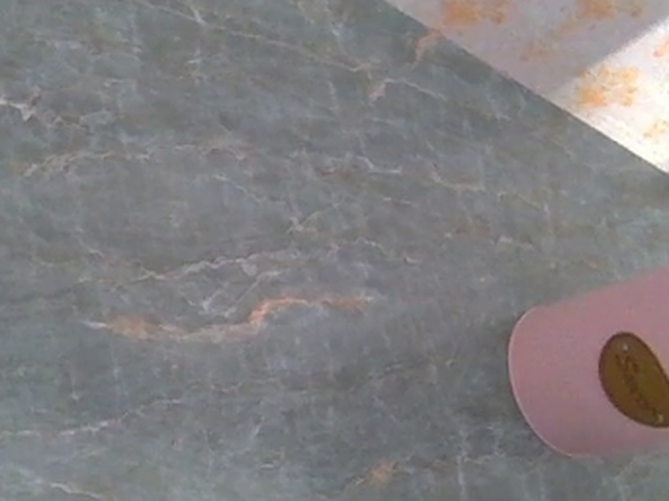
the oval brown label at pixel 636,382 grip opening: 0.036 m
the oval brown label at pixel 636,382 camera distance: 0.430 m
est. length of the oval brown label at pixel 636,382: 0.057 m
